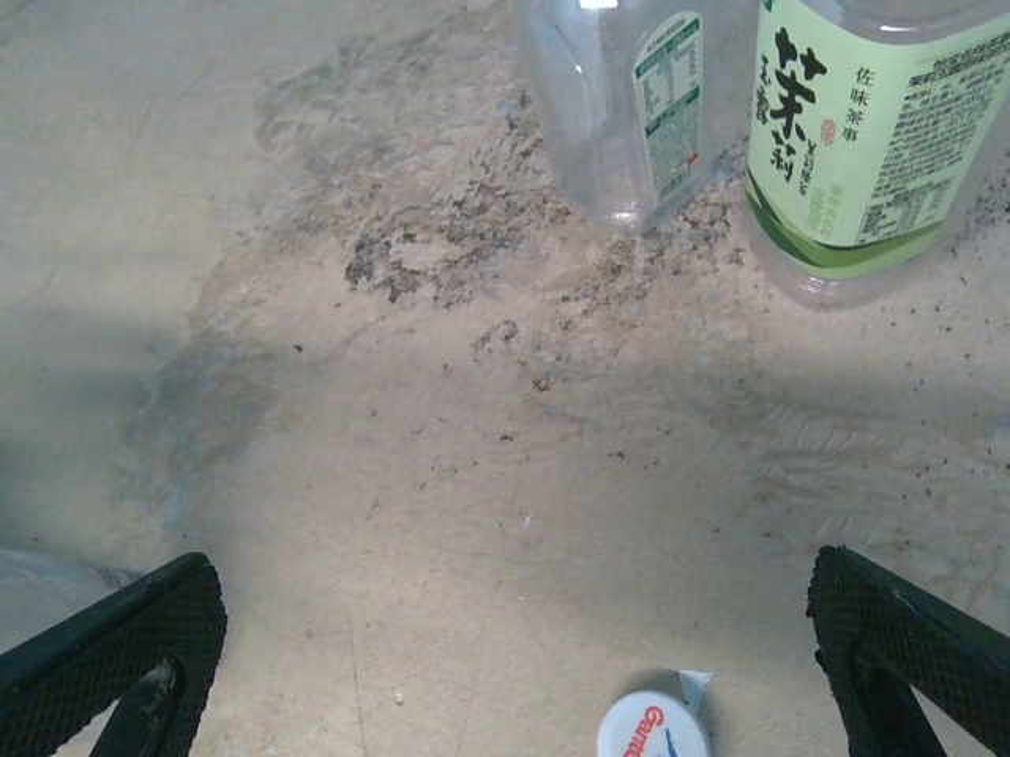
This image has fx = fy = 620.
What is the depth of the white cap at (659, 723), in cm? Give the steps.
Actual size ≈ 2.7 cm
Opposite edges: (602, 723), (698, 723)
Size in the image = 698 − 602 = 96 px
Depth = focal length × actual size ÷ size in the image = 620 × 2.7 ÷ 96 = 17.4 cm
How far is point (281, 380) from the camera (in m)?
0.289
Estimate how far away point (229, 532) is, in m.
0.260
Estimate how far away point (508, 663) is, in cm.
20.8
